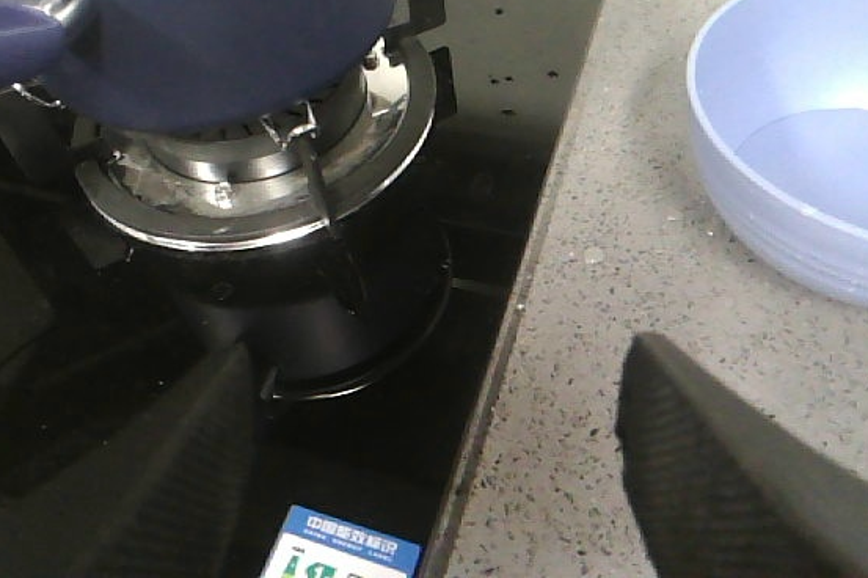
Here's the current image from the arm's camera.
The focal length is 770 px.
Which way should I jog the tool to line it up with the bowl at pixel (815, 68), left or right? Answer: right
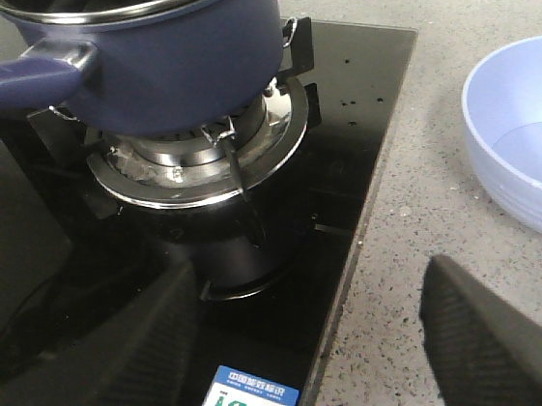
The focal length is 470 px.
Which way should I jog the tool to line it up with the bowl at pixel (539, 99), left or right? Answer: right
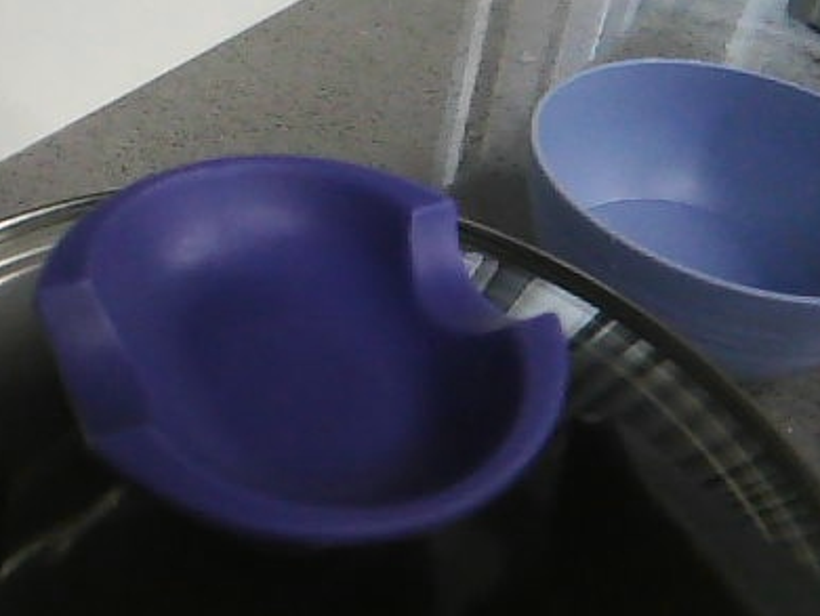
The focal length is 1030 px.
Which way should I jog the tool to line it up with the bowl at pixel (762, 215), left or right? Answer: right
